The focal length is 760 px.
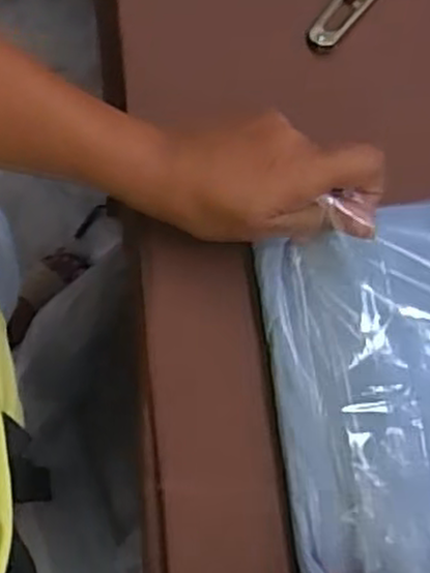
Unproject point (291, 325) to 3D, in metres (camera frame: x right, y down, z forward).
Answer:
(0.041, 0.020, 0.440)

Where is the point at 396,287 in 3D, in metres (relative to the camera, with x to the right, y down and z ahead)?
(0.096, -0.001, 0.434)

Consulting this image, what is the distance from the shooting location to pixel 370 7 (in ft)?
1.599

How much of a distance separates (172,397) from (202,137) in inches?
5.97

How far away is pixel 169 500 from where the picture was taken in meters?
0.439

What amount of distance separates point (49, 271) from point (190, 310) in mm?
856

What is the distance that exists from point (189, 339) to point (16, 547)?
163 millimetres

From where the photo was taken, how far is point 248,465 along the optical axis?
0.447m

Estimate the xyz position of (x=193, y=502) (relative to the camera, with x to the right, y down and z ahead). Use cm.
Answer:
(-1.4, 11.8, 43.9)

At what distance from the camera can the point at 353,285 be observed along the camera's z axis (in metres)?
0.432

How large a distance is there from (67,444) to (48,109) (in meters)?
0.357

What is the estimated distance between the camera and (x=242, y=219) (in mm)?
404

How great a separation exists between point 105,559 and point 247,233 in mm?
340

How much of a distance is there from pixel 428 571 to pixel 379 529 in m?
0.031

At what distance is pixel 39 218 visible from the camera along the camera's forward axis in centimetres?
130.3

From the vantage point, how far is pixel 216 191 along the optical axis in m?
0.397

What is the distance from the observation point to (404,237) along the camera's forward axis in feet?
1.490

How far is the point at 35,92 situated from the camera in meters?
0.359
